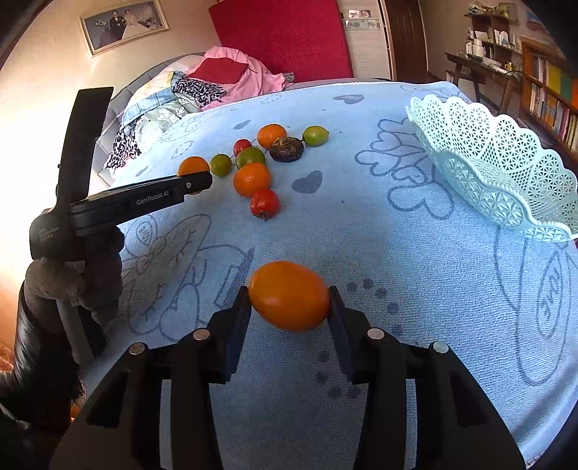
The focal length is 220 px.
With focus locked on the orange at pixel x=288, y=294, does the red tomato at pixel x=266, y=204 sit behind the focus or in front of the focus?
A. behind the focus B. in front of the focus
A.
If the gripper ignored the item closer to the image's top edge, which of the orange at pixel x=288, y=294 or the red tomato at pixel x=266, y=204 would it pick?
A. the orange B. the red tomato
A.
